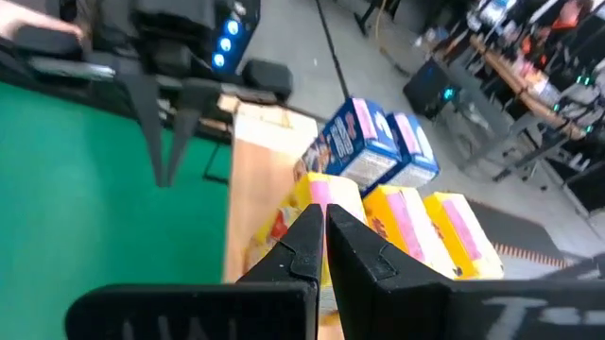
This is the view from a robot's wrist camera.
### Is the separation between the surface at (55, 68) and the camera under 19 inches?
yes

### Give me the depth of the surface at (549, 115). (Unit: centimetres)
Around 256.9 centimetres.

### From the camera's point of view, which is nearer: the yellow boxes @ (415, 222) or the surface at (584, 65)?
The yellow boxes @ (415, 222), it seems.

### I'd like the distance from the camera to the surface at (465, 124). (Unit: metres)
Somewhere near 3.405 metres.

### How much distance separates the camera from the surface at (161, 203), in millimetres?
Somewhere near 429 millimetres.

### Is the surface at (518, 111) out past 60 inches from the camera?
yes

